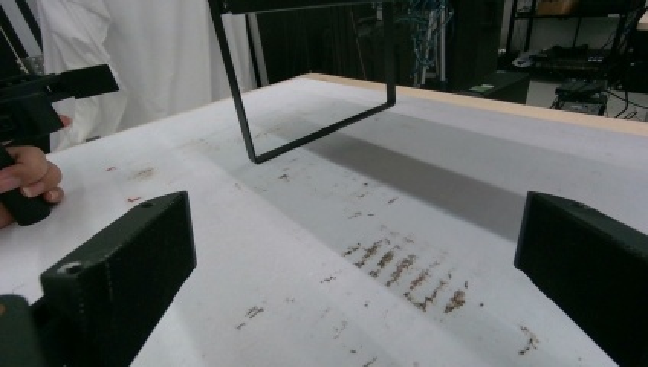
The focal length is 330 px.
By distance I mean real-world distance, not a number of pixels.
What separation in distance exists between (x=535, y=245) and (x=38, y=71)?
182.8 centimetres

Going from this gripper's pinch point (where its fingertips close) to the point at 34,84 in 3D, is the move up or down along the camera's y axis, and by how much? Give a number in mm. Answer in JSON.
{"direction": "up", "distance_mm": 84}

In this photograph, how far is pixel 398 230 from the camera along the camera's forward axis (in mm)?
220

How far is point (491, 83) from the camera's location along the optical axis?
154.1cm

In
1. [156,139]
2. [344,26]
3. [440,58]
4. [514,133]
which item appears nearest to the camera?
[514,133]

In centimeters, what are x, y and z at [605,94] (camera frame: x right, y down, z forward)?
(108.7, -34.1, 126.9)

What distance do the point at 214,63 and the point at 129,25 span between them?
0.40m

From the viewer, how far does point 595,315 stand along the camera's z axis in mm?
69

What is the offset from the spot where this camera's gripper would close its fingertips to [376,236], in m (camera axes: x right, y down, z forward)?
(0.026, 0.028, 0.105)

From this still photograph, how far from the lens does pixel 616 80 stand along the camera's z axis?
2.21 m

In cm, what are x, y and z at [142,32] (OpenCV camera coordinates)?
(-82.8, -68.7, 151.1)

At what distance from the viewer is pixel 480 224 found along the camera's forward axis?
214 millimetres

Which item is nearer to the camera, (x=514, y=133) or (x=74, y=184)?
(x=514, y=133)

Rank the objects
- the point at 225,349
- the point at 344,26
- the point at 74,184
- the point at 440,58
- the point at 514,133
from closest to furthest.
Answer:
the point at 225,349, the point at 514,133, the point at 74,184, the point at 344,26, the point at 440,58

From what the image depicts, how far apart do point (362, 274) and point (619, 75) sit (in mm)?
2897

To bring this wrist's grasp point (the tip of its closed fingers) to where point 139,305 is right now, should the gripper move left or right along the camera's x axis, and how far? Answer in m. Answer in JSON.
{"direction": "left", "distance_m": 0.047}

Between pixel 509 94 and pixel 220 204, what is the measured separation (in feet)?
5.34

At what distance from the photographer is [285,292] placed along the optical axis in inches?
7.32

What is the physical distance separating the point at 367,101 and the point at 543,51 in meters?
2.96

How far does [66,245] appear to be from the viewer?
252 millimetres

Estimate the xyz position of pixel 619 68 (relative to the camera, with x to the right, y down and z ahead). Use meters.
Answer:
(1.943, -0.753, 2.168)

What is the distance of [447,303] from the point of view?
166 mm

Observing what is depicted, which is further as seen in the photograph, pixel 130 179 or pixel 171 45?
pixel 171 45

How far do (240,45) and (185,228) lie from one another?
1876mm

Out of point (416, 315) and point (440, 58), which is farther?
point (440, 58)

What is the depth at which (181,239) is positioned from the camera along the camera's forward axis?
8.6 cm

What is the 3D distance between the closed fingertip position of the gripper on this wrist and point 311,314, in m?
0.09
